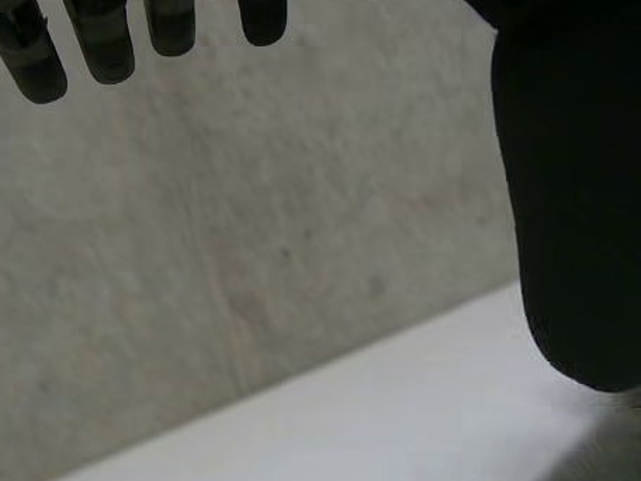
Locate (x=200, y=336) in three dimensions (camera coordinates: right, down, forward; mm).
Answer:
(-141, 113, 635)

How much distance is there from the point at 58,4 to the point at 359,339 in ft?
1.74

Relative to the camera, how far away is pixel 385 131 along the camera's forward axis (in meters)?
0.76

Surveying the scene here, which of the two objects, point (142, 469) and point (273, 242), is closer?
point (142, 469)

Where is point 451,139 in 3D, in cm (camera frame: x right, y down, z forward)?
(18.7, -14.4, 80.8)

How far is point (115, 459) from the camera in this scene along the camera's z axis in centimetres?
57.1

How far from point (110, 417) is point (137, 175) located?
0.885 ft

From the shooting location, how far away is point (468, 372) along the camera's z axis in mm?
598

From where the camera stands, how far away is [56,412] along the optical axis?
0.56 m

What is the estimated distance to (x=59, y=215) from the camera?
1.879 ft

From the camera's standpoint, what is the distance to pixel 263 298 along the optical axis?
2.203 feet

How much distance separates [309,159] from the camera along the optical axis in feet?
2.31

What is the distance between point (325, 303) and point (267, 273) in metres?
0.09

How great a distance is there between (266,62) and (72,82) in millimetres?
230

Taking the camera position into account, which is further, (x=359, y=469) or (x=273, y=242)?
(x=273, y=242)

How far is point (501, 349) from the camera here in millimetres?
632

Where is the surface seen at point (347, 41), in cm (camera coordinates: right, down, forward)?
(3.5, -26.2, 73.4)

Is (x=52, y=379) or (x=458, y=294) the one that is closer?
(x=52, y=379)

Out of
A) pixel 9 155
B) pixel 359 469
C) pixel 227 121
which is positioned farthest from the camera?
pixel 227 121

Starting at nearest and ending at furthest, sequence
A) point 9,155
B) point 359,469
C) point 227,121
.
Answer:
point 359,469
point 9,155
point 227,121

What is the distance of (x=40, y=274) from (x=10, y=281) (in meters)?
0.03

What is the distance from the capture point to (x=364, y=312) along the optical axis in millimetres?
734

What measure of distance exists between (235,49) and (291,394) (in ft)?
1.36
